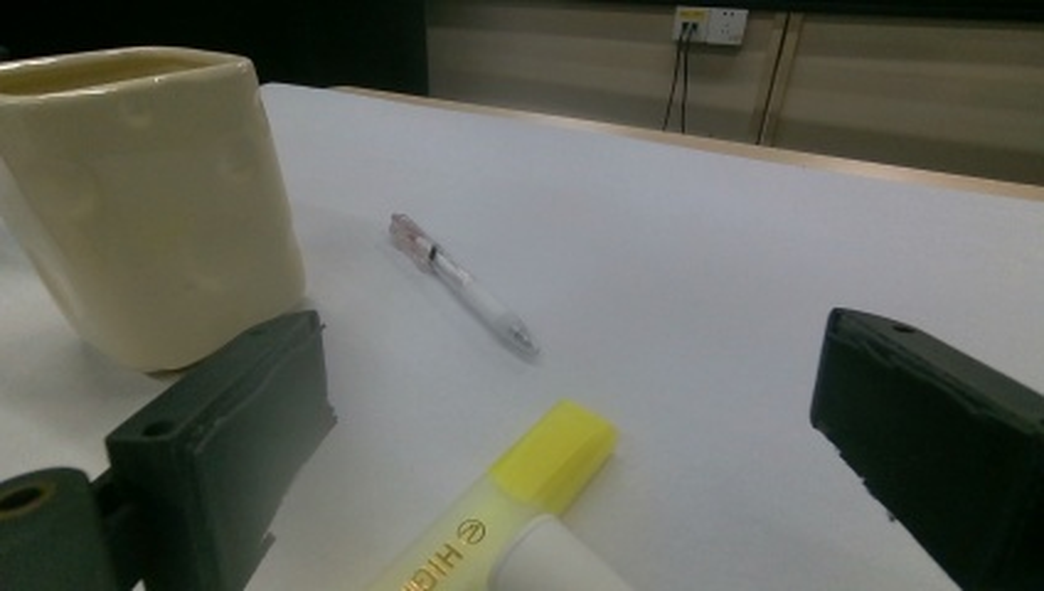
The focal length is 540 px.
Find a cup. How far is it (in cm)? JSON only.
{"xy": [146, 210], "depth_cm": 17.6}
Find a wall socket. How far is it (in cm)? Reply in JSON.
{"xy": [730, 28], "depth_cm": 131.4}
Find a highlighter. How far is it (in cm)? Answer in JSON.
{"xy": [498, 545], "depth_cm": 13.6}
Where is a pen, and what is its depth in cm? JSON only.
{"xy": [414, 242], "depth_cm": 28.9}
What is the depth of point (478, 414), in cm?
19.3
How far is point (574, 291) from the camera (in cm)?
25.9
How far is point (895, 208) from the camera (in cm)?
33.3
